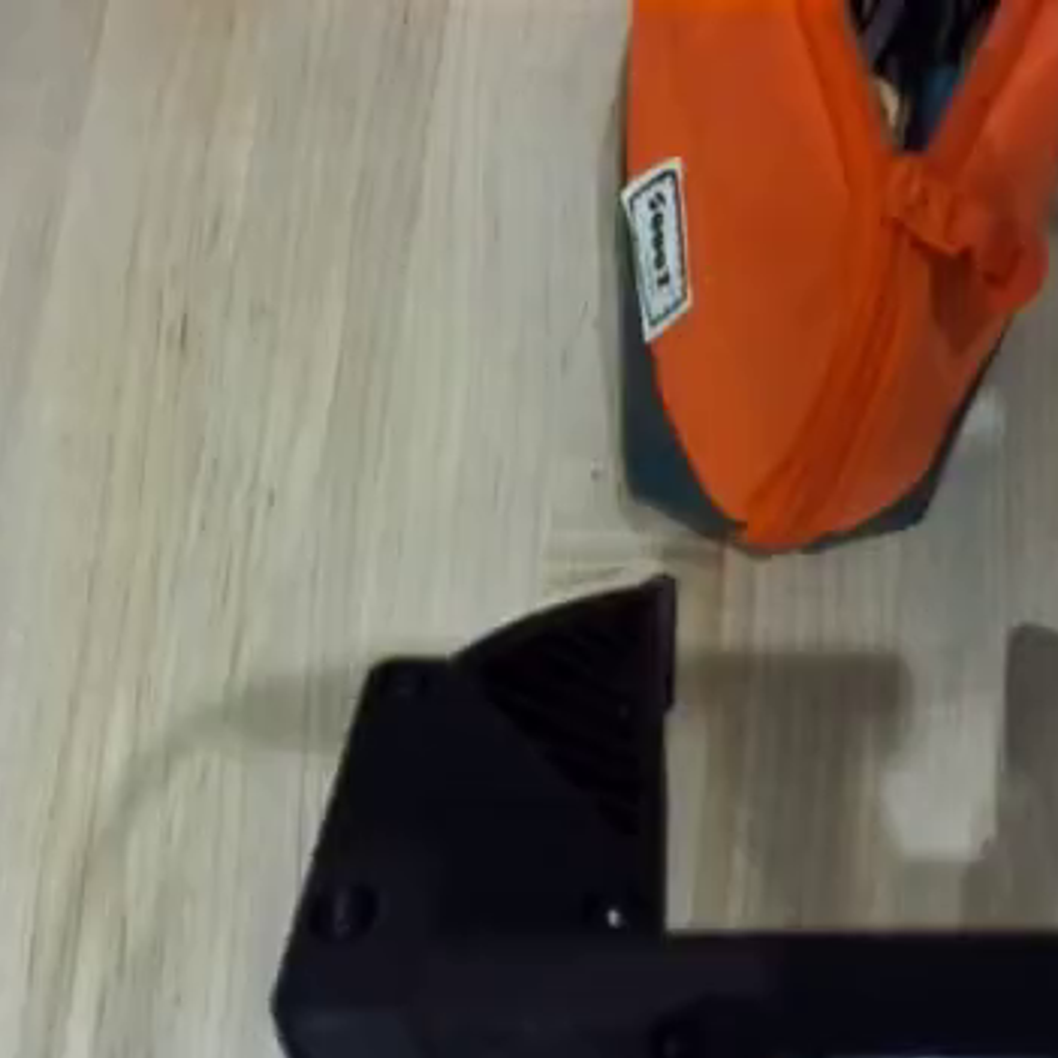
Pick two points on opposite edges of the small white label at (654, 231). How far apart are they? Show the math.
Physical size ≈ 3.7 cm
Opposite edges: (651, 171), (660, 333)
Apparent size = √((660 - 651)² + (333 - 171)²) = 162 px
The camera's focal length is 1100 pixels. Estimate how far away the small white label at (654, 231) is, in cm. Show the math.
Depth = focal length · physical size / apparent size = 1100 · 3.7 / 162 = 25.1 cm
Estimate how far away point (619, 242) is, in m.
0.298
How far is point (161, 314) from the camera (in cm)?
28.9
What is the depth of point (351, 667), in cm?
27.6
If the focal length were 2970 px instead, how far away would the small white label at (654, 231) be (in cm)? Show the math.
Depth = focal length · physical size / apparent size = 2970 · 3.7 / 162 = 67.8 cm
